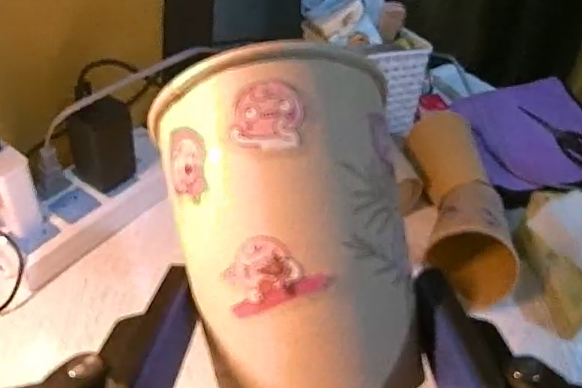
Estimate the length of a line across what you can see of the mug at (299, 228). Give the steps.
Physical span ≈ 5.2 cm
Edges: (185, 258), (397, 203)
Apparent span = sqrt((397 - 185)^2 + (258 - 203)^2) = 219 px
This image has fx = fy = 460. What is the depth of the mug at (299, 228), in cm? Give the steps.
Distance from the camera = focal length * physical span / apparent span = 460 * 5.2 / 219 = 10.9 cm
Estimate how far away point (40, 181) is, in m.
0.320
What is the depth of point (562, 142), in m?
0.450
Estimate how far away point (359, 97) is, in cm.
11.1
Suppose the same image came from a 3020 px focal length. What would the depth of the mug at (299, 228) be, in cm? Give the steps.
Distance from the camera = focal length * physical span / apparent span = 3020 * 5.2 / 219 = 71.7 cm
